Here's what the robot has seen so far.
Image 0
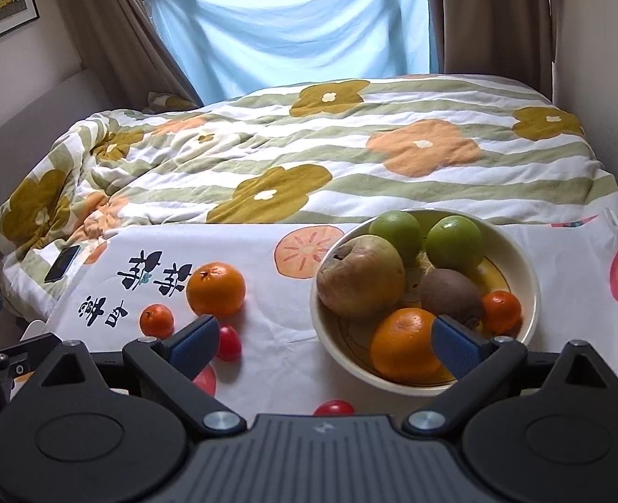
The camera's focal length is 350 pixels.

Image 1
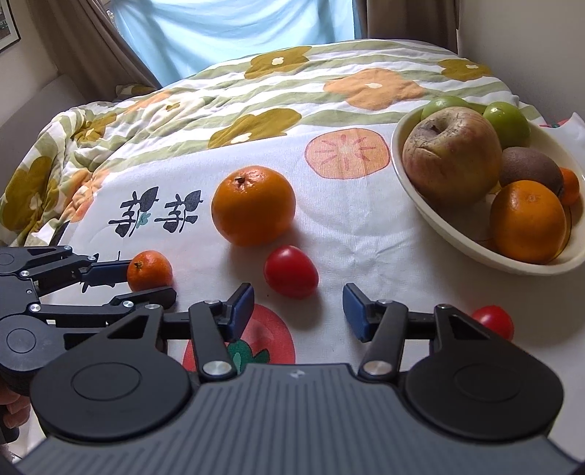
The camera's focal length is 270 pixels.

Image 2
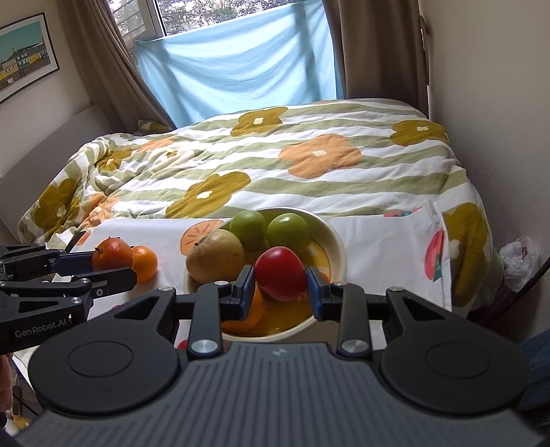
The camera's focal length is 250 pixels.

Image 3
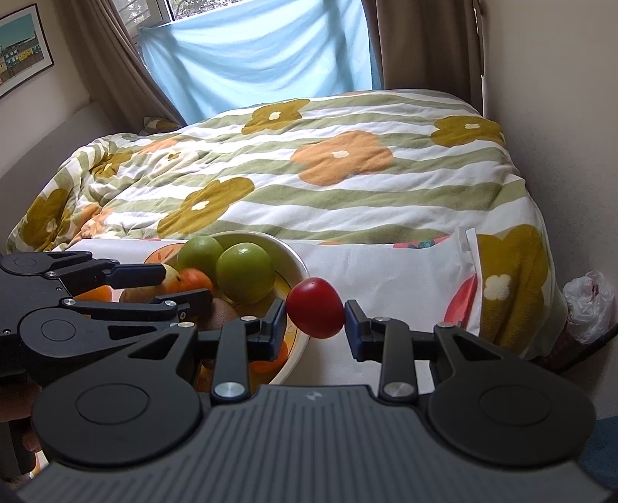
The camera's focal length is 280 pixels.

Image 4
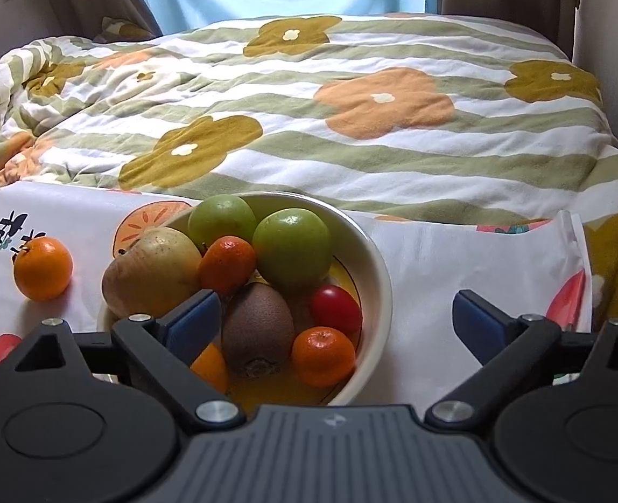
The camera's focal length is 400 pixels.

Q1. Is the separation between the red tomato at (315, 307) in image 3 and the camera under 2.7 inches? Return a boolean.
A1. False

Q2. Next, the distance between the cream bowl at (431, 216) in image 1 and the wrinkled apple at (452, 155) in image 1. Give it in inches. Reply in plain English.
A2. roughly 1.5 inches

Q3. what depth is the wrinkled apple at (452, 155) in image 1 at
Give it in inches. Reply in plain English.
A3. 5.4 inches or so.

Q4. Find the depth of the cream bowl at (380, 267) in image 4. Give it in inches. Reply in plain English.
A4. I'd say 9.8 inches.

